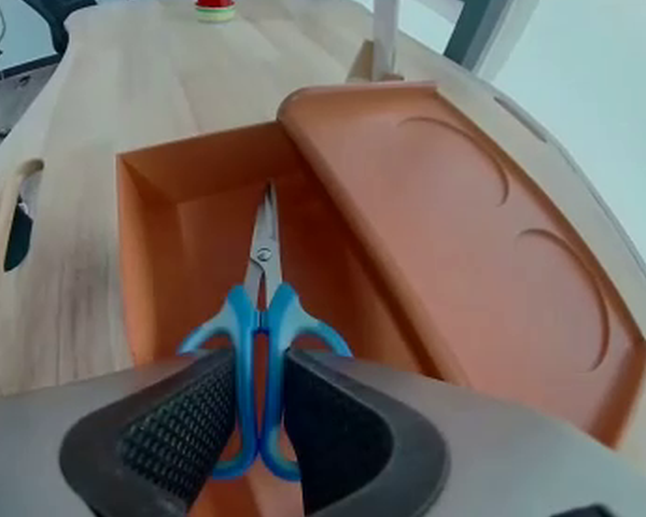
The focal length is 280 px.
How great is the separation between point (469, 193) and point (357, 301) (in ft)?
0.297

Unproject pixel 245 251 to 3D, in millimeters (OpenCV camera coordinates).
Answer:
(-47, -4, 170)

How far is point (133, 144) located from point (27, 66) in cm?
230.0

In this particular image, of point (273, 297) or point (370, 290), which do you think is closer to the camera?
point (273, 297)

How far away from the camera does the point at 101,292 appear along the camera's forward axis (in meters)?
0.141

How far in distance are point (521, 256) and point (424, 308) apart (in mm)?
71

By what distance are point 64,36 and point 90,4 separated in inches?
9.49

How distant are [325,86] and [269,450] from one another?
0.188 metres

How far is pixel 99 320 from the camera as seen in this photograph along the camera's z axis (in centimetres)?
13.4

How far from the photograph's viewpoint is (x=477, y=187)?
15.8 cm

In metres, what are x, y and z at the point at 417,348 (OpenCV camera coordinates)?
(0.039, 0.037, 0.116)

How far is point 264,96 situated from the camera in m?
0.273

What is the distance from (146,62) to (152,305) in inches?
13.27

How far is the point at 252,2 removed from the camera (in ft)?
1.507

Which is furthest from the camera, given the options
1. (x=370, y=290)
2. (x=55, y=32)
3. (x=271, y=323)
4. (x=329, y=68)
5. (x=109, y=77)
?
(x=55, y=32)

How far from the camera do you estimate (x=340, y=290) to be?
177mm

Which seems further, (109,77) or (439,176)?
(109,77)

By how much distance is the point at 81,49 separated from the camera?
0.259m

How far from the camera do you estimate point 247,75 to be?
0.943ft

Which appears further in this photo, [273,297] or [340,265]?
[340,265]

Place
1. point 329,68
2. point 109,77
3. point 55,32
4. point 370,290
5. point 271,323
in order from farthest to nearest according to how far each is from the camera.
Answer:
point 55,32 → point 329,68 → point 109,77 → point 370,290 → point 271,323

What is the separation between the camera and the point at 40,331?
0.388 feet

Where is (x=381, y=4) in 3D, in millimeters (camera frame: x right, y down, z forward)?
(71, -249, 218)
